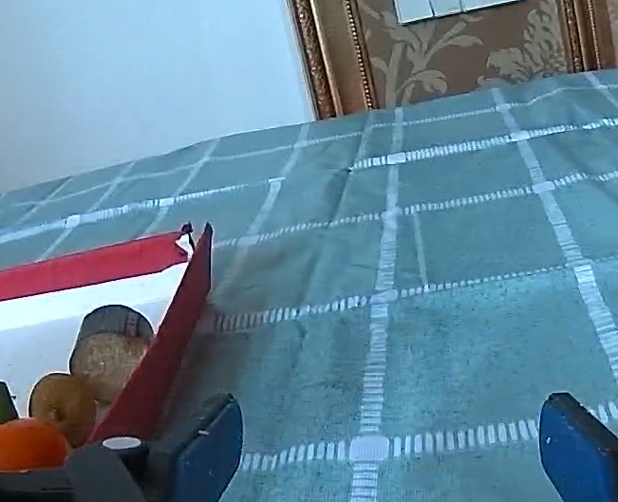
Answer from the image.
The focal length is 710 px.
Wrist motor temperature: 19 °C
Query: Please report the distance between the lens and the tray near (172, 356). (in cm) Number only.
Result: 28.1
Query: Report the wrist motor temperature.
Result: The wrist motor temperature is 19 °C.
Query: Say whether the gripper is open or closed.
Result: It is open.
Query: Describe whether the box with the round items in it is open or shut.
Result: Open at the top.
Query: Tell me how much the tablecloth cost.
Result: I can't tell the tablecloth's price from a photo.
